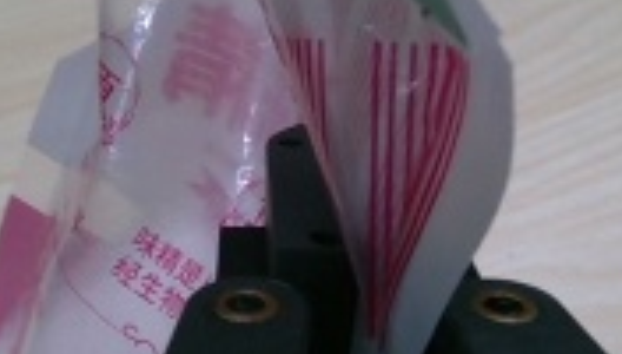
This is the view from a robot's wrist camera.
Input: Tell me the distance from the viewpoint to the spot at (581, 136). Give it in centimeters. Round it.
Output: Roughly 28 centimetres
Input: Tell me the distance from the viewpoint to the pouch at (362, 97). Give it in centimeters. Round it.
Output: Roughly 8 centimetres
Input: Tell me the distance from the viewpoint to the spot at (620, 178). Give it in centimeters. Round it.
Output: Roughly 27 centimetres
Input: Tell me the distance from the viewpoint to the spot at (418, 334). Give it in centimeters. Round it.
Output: Roughly 8 centimetres
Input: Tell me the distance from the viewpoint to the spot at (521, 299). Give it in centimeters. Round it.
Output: Roughly 8 centimetres
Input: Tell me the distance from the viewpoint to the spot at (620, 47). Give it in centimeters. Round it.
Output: Roughly 31 centimetres
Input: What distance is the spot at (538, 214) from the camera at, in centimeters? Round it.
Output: Roughly 26 centimetres
